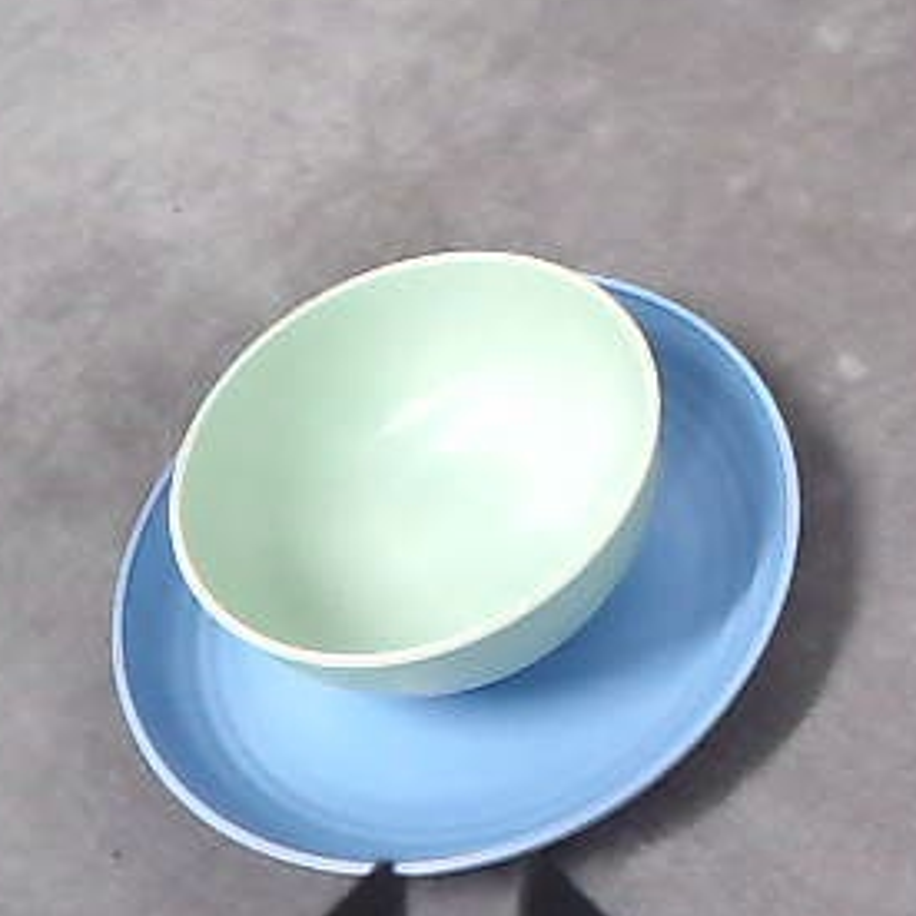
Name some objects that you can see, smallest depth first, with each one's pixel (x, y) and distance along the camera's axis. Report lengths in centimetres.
- blue plate: [280, 761], 40.9 cm
- light green bowl: [429, 472], 44.3 cm

